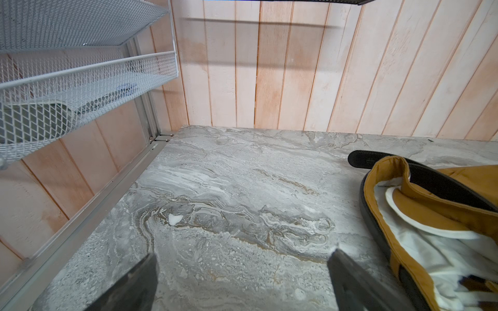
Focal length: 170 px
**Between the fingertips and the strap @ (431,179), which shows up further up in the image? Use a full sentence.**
The strap @ (431,179) is further up in the image.

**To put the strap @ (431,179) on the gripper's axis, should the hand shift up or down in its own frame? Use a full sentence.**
For pointing at the strap @ (431,179), the required vertical shift in the gripper frame is down.

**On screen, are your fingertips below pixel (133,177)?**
Yes.

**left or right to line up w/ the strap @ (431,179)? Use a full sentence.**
Aligning the TCP with the strap @ (431,179) requires a shift to the right.

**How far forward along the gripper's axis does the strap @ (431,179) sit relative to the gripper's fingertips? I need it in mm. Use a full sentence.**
Counting only the direction the gripper points, the strap @ (431,179) is ahead of the jaw tips by 155mm.

